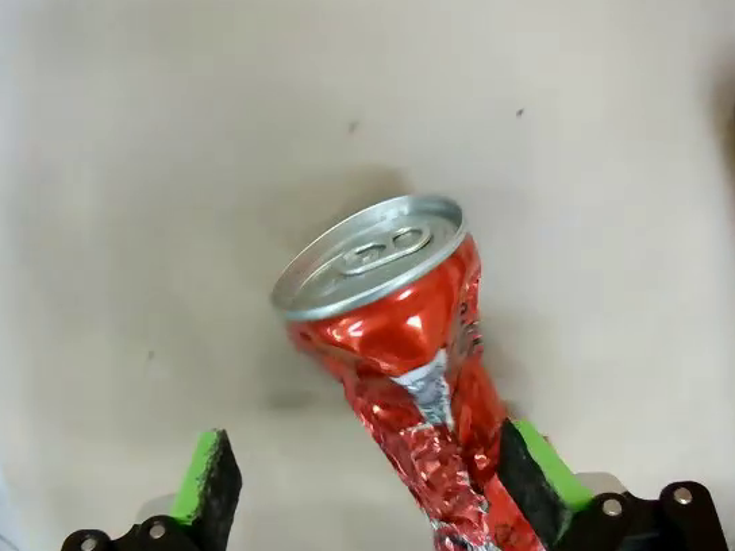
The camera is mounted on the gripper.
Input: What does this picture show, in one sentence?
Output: It shows a crushed red can on a pale surface, with the black and green fingers of a gripper at the bottom of the view.
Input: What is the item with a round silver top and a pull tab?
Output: It is a crushed drink can.
Input: farther from camera: the spot at pixel (276, 211) or the shiny red crushed can @ (406, 326)?
Output: The spot at pixel (276, 211).
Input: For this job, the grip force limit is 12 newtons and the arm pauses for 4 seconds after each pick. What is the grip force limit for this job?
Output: The grip force limit is 12 newtons.
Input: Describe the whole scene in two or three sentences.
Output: A crumpled red drink can with a silver top lies on a pale surface that has a few small dark specks. Two black gripper fingers with bright green parts reach in from the bottom edge, one on each side. The can is beside the right-hand finger.
